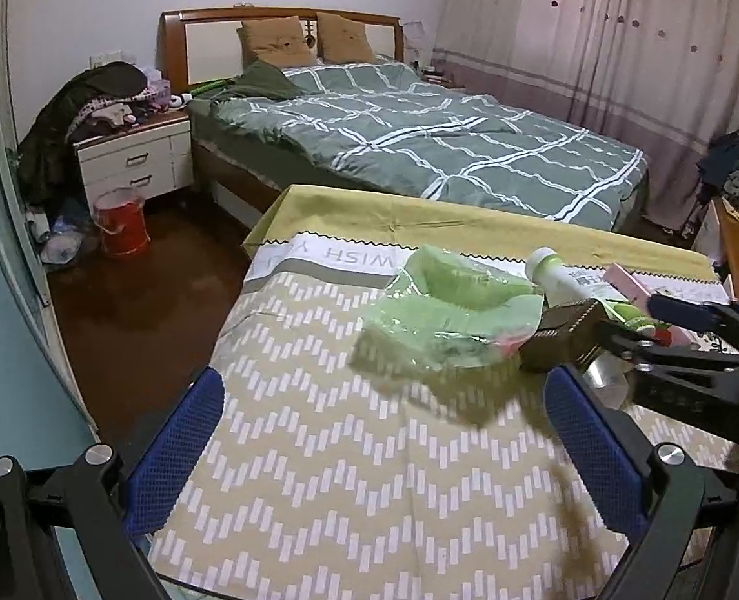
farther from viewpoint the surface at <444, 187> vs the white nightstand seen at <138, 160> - The white nightstand seen at <138, 160>.
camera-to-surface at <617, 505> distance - 6.6 cm.
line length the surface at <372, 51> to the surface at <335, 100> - 100.5 cm.
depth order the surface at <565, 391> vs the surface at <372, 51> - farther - The surface at <372, 51>.
